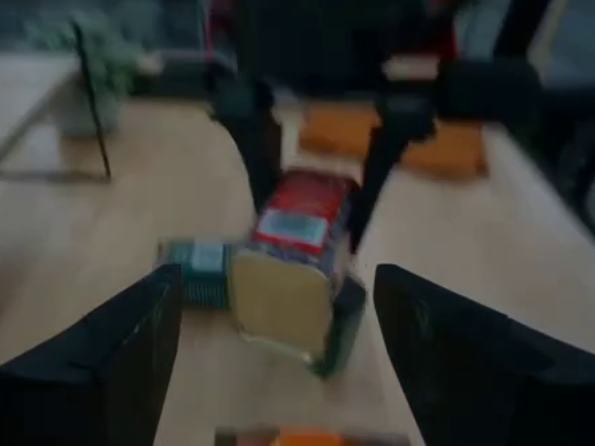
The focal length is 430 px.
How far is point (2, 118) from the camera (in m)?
0.319
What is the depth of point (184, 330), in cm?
34.9
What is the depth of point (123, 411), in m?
0.068
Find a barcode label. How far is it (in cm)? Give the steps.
Position in the image: (288, 226)
Edge pixels: (260, 220), (326, 233)
Size in the image = sqrt((326 - 260)^2 + (233 - 220)^2) = 67 px
True size: about 3.1 cm
Distance = focal length * true size / size in the image = 430 * 3.1 / 67 = 19.9 cm
